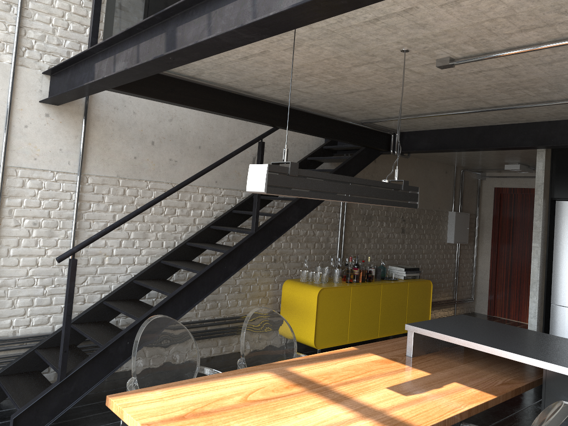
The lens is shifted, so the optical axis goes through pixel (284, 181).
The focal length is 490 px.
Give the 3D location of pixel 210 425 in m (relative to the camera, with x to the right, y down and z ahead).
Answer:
(-0.28, 0.92, 1.85)

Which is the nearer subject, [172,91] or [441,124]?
[172,91]

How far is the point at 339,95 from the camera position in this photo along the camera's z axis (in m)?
3.80

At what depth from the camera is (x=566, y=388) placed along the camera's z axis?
7.60 ft

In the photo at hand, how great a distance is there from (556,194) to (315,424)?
426cm

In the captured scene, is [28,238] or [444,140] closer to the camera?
[28,238]

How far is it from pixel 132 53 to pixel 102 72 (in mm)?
423

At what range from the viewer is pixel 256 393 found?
2.20 metres

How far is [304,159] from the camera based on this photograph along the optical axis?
18.2 feet

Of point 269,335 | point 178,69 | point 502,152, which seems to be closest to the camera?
point 269,335

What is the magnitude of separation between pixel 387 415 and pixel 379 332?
3.87 meters

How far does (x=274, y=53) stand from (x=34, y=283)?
2680 millimetres

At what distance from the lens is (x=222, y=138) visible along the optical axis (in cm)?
507

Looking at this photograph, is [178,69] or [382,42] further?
[178,69]

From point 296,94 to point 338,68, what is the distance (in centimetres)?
83

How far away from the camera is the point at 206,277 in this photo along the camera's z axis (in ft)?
12.8

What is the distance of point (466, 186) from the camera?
27.6 feet

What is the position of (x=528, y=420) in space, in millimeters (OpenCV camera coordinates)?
(1999, 1956, 4007)

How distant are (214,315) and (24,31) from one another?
10.2ft

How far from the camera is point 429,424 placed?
6.61 ft

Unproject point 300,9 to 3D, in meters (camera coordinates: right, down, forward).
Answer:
(0.06, -0.59, 1.69)

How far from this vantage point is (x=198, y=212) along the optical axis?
16.1ft

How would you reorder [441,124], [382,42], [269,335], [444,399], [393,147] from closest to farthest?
[444,399], [382,42], [269,335], [441,124], [393,147]
